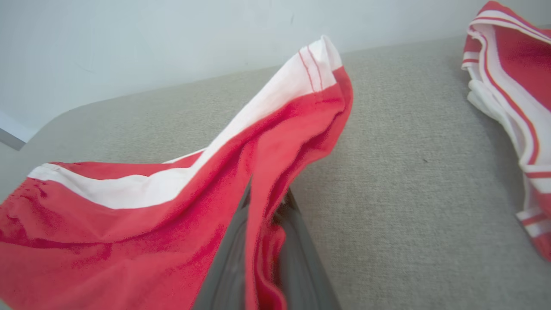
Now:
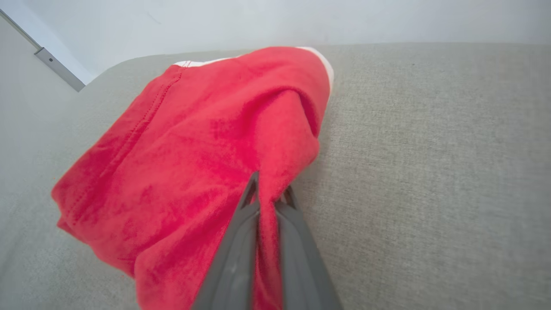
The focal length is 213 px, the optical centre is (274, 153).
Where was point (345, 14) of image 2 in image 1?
[260, 41]
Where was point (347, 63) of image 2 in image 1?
[249, 90]
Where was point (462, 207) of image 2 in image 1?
[316, 180]
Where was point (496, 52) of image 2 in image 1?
[356, 59]
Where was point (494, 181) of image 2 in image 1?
[338, 158]
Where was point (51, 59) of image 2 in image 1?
out of view
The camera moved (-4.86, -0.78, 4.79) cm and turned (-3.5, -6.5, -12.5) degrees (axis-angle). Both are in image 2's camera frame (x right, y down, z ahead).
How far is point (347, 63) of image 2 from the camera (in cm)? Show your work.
Same point in image 1: (249, 90)
Lens distortion: small
Without the rotation = (249, 90) rotated by (3.5, 6.5, 12.5) degrees = (289, 75)
Parallax in x = 289 − 347 = -58 px
Pixels from centre = 289 − 274 = 15 px
Depth = (focal length × move right − pixels from centre × move ahead) ÷ parallax = (213 × (-4.86) − 15 × 4.79) ÷ (-58) = (-1035.18 − 71.85) ÷ (-58) = -1107.03 ÷ (-58) = 19.1 cm
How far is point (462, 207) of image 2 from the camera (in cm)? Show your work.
Same point in image 1: (316, 180)
Lens distortion: too large to triangulate
Depth by eye ≈ 10.0 cm
